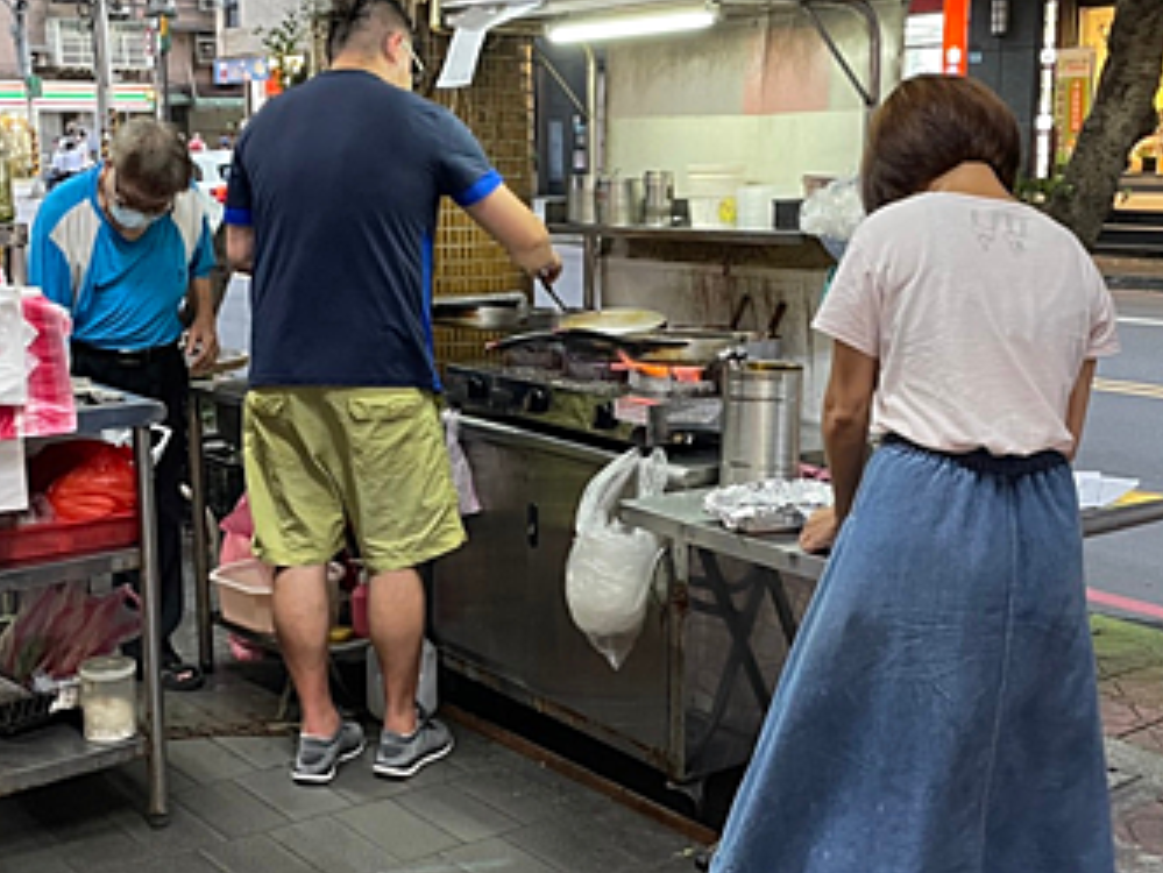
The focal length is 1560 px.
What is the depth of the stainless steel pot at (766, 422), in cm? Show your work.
Edge pixels: (763, 358), (759, 483)
Real span ≈ 29.2 cm
Apparent span = sqrt((763 - 759)^2 + (483 - 358)^2) = 125 px
Distance from the camera = focal length * real span / apparent span = 1560 * 29.2 / 125 = 364.4 cm
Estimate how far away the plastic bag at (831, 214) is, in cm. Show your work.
Edge pixels: (835, 179), (835, 261)
Real span ≈ 21.1 cm
Apparent span = 261 - 179 = 82 px
Distance from the camera = focal length * real span / apparent span = 1560 * 21.1 / 82 = 401.4 cm
